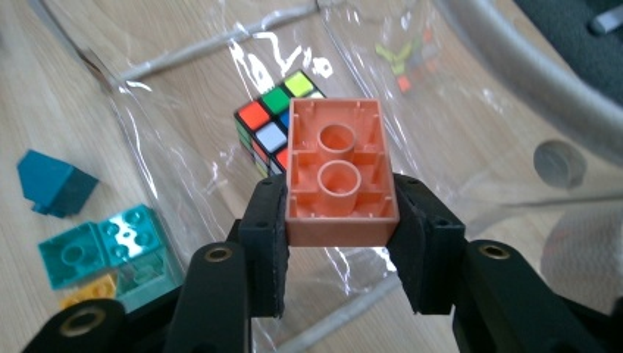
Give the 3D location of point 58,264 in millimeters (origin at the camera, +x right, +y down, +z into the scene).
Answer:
(-157, 54, 197)

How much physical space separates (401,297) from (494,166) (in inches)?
5.52

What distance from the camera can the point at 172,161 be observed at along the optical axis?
241mm

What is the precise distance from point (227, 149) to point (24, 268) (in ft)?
0.51

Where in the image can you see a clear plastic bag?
(182, 66)

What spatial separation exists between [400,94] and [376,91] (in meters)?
0.02

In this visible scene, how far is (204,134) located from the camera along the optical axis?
9.85 inches

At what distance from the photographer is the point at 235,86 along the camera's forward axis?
26.4cm

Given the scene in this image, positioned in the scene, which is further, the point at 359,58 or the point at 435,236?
the point at 359,58

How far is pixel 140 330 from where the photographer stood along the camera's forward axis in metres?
0.06

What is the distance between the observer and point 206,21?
27.7cm

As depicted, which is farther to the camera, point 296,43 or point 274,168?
point 296,43

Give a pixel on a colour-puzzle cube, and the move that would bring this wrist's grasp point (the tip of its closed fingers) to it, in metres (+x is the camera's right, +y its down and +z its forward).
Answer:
(272,125), offset (-0.033, -0.038, 0.086)

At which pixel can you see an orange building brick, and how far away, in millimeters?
[338, 171], 94 millimeters

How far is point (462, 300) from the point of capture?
0.07m

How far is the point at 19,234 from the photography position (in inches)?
8.50

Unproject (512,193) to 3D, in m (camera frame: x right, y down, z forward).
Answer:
(0.172, 0.014, 0.271)

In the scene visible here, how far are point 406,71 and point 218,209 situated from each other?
0.20m

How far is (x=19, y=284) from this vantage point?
208mm

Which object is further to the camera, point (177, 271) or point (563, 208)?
point (563, 208)
